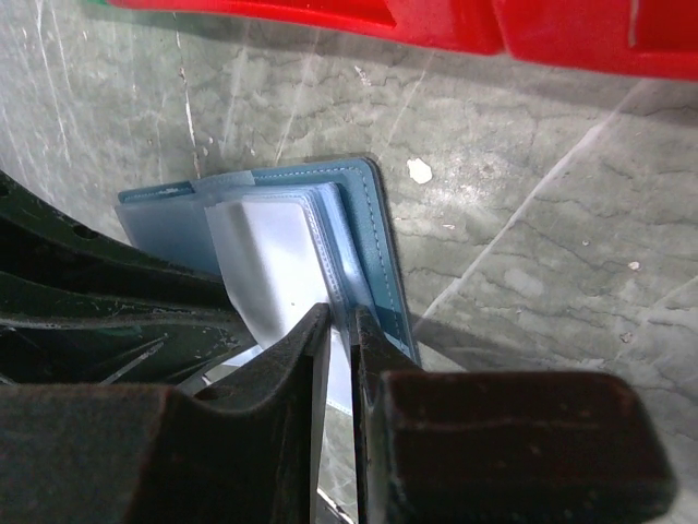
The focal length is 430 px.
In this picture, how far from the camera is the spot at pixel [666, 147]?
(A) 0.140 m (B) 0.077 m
(B) 0.077 m
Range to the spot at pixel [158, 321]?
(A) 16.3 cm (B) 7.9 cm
(A) 16.3 cm
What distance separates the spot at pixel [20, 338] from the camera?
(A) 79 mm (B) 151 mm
(B) 151 mm
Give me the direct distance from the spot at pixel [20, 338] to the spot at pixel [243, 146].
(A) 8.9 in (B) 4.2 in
(B) 4.2 in
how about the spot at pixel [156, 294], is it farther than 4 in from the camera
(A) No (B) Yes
(B) Yes
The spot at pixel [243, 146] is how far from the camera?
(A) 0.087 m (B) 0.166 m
(B) 0.166 m
